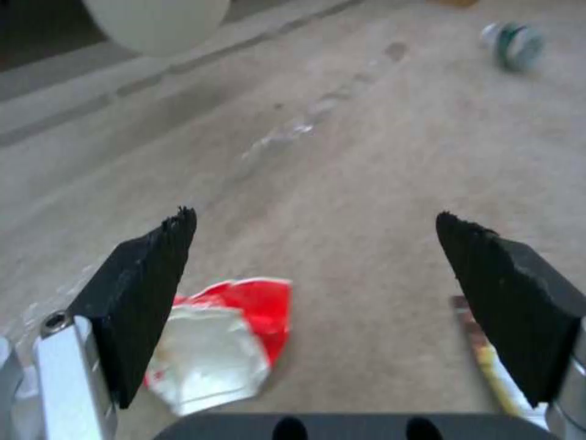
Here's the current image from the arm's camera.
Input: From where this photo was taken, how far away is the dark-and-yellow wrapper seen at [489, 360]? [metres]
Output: I'd say 0.262 m.
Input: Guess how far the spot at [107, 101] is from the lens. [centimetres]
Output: The depth is 58.8 cm.
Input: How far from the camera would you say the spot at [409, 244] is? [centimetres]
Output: The spot at [409, 244] sits about 36.0 cm away.
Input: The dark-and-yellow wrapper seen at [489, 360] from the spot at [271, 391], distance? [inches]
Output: Estimated: 7.7 in.
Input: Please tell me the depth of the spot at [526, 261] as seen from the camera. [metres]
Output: About 0.086 m from the camera.
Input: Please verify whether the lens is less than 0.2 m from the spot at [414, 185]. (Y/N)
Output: N
